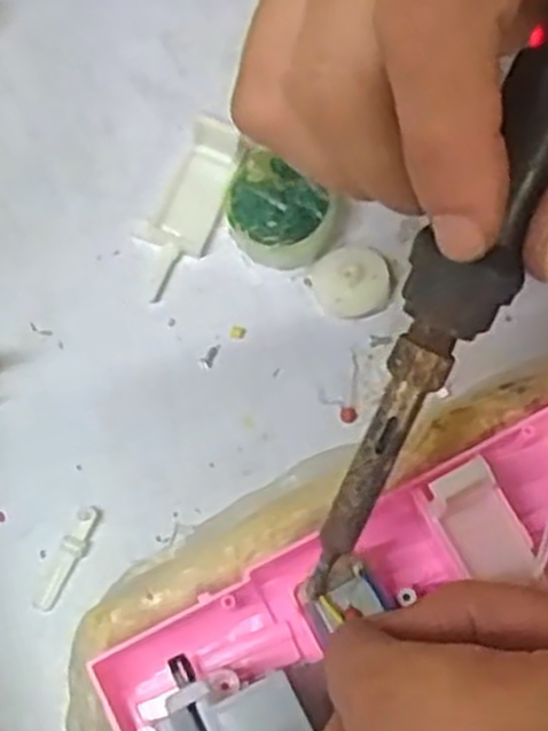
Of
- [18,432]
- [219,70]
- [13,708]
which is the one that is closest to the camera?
[13,708]

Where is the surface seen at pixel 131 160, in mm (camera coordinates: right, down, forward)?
(-46, -66, 303)

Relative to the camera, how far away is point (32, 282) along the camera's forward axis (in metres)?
0.291

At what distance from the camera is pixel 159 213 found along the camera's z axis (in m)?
0.294

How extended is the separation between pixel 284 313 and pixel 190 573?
0.310 feet

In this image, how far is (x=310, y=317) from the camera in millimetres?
284

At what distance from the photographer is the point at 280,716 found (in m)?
0.185

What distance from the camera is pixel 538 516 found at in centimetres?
23.2

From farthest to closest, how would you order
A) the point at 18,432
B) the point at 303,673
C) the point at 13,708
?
the point at 18,432 → the point at 13,708 → the point at 303,673

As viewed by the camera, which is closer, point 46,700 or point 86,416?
point 46,700

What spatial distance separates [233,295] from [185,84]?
0.078m

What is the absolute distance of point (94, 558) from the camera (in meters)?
0.261

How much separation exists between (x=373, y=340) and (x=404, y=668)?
0.462ft

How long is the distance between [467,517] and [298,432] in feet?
0.216

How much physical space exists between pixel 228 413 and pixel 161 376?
0.024m

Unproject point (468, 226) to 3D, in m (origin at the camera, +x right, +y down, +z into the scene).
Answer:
(0.035, -0.025, 0.167)

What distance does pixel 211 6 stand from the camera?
1.061 ft

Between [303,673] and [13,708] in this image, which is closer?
[303,673]

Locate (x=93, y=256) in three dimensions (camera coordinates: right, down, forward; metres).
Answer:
(-0.057, -0.034, 0.292)

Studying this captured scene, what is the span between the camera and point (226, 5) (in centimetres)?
32.2

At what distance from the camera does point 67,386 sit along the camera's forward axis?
28.0 centimetres

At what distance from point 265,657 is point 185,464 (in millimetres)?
70

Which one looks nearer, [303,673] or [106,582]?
[303,673]
